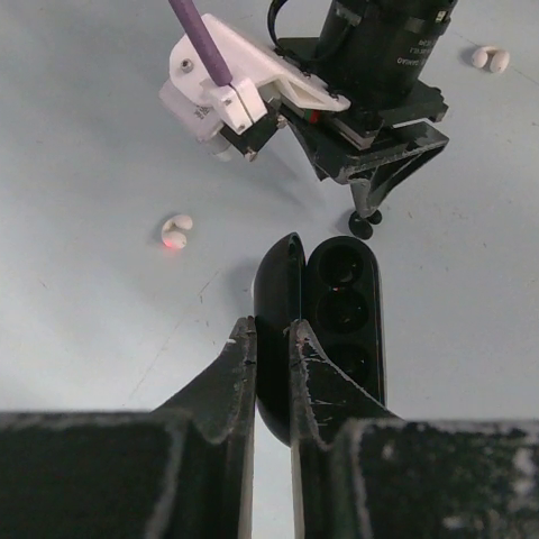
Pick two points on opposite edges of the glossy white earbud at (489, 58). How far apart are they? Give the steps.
Real size ≈ 2.8 cm
Opposite edges: (474, 53), (508, 64)
Apparent size = √((508 - 474)² + (64 - 53)²) = 36 px
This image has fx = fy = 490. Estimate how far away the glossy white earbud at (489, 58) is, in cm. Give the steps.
Distance from the camera = focal length · real size / apparent size = 490 · 2.8 / 36 = 38.1 cm
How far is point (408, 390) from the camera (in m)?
0.368
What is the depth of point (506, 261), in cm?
37.7
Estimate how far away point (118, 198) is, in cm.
38.8
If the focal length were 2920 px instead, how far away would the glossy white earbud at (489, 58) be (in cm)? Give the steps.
Distance from the camera = focal length · real size / apparent size = 2920 · 2.8 / 36 = 227.1 cm
